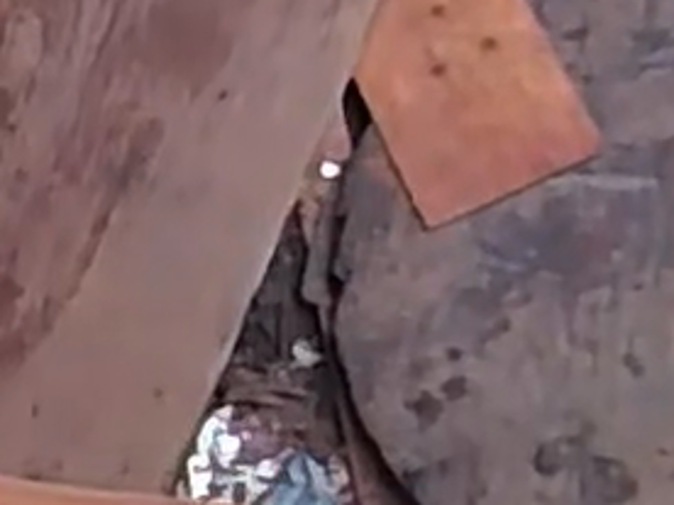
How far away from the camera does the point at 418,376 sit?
45.19 inches

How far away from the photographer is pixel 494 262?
3.819ft

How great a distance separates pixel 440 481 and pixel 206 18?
0.371 meters

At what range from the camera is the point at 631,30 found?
3.949 ft

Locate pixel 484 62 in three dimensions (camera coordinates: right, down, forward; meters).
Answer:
(0.105, -0.137, 1.205)

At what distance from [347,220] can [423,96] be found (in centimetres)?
10.6

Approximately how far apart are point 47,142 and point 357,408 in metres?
0.292

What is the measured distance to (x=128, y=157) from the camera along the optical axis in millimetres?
1181

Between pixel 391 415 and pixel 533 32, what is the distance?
0.969 ft

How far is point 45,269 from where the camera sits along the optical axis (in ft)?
3.896

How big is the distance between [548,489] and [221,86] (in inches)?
14.23

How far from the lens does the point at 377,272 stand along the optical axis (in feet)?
3.832

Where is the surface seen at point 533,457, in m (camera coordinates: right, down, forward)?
(0.129, 0.136, 1.119)

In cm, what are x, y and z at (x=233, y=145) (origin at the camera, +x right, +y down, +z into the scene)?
(-7.4, -7.7, 118.6)

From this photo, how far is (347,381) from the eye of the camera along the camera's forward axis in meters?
1.159

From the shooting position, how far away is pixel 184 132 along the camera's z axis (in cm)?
118.5

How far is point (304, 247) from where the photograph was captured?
119.3 cm

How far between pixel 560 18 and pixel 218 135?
0.850 ft
